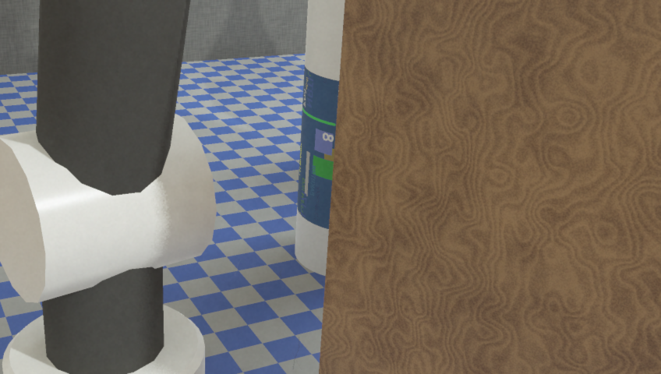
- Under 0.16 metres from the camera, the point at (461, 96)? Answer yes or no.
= No.
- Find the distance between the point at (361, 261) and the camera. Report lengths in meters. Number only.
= 0.366
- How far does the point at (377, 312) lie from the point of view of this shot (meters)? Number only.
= 0.369
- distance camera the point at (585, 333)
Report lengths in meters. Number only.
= 0.317
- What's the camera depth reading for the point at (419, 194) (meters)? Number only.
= 0.339
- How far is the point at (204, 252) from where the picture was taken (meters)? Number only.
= 0.662
